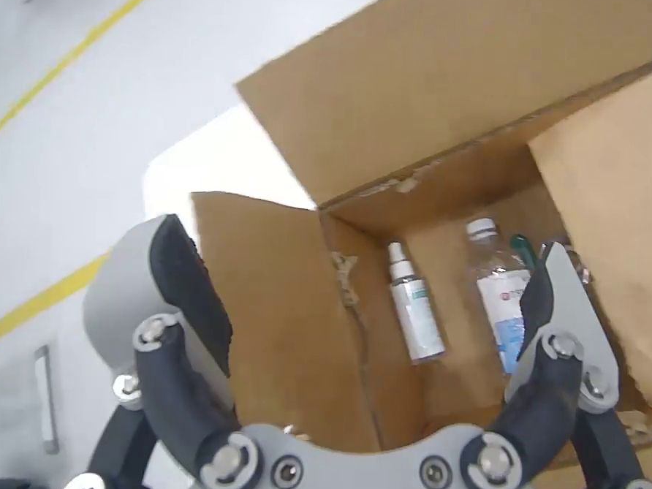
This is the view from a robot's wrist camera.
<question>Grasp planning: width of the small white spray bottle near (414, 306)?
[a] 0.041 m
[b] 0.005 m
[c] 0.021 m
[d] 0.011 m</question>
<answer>a</answer>
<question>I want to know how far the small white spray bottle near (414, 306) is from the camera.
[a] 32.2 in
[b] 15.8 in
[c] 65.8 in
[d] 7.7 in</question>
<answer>b</answer>
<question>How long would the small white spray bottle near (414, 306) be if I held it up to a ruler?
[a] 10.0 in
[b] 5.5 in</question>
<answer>b</answer>
